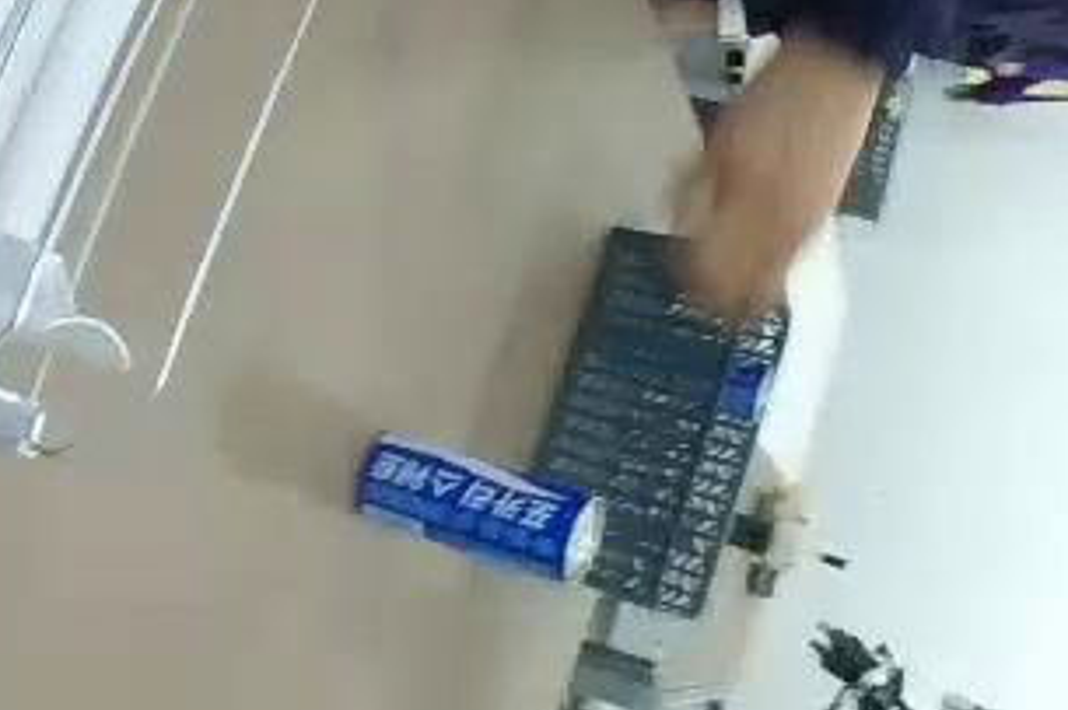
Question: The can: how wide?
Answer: 5.1 cm.

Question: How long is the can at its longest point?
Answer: 13.8 cm.

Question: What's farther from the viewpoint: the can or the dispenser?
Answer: The can.

